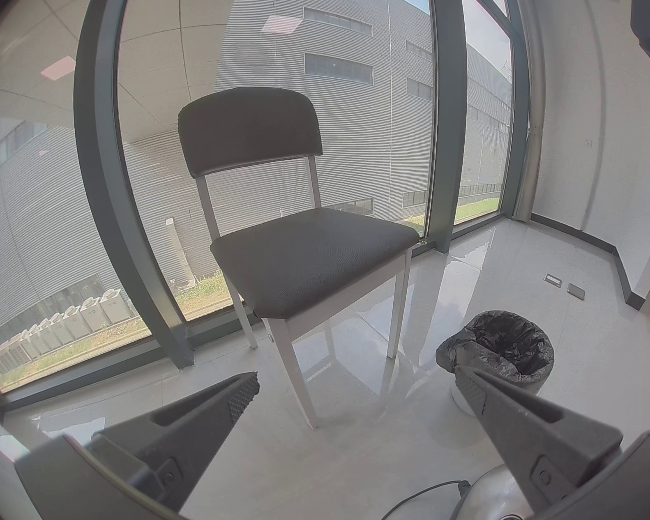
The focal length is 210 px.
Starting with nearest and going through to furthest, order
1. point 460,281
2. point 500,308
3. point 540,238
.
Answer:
point 500,308, point 460,281, point 540,238

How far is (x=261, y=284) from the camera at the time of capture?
30.3cm

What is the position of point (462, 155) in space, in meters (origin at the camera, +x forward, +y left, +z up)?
(0.979, -0.755, 0.601)

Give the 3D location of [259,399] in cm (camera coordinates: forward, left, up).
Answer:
(55.1, 20.2, -40.8)

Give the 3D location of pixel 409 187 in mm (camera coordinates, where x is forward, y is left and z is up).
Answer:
(1122, -471, 421)

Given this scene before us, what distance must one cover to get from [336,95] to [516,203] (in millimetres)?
2362

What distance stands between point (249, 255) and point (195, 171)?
263 mm

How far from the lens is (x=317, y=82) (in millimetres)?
685

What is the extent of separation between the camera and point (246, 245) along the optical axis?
43.6cm

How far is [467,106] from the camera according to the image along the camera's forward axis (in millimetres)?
1086

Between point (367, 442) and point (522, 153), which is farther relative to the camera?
point (522, 153)

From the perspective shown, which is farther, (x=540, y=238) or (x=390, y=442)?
(x=540, y=238)

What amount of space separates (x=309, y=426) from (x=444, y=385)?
0.413 metres

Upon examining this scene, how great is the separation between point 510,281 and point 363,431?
1101 millimetres

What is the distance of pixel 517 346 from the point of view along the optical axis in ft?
1.321

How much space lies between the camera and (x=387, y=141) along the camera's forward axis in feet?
3.083

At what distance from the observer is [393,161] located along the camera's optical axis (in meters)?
1.004

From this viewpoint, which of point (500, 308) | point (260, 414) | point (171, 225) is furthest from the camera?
point (500, 308)

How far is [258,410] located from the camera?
1.698 feet

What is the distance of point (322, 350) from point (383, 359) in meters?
0.211

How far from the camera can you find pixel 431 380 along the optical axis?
1.790 ft

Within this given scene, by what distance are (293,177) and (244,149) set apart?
316 millimetres

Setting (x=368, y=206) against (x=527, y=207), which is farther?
(x=527, y=207)
